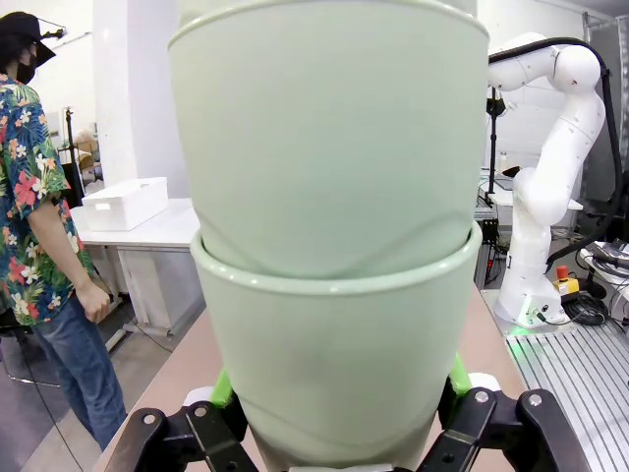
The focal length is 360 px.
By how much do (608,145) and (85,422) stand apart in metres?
4.882

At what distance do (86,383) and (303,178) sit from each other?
3.961 ft

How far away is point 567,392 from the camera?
0.590 metres

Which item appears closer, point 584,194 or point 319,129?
point 319,129

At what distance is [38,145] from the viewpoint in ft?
2.135

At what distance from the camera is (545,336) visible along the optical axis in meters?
0.778

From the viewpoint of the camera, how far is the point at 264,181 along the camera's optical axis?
0.211 feet

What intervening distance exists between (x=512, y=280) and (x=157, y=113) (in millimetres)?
1980

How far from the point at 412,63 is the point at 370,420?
8.3cm

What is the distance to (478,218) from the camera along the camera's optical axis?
1.899 metres

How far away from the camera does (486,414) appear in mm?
84

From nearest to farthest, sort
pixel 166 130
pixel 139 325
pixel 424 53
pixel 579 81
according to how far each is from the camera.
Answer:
1. pixel 424 53
2. pixel 579 81
3. pixel 166 130
4. pixel 139 325

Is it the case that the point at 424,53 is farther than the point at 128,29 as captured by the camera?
No

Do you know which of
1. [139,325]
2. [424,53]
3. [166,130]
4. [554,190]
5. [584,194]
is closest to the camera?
[424,53]

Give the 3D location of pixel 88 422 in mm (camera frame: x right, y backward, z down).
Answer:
(-932, -1117, 734)

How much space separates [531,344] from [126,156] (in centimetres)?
198.0

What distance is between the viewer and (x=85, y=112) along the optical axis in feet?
8.233

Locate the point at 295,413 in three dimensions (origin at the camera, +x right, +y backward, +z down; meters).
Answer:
(-0.005, -0.085, 0.044)

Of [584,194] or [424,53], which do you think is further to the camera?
[584,194]

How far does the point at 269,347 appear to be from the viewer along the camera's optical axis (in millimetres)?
77

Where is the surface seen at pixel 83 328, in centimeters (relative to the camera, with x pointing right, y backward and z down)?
(-67.5, -85.7, 24.8)

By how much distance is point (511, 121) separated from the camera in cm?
315.3

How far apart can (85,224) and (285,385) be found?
1734 mm
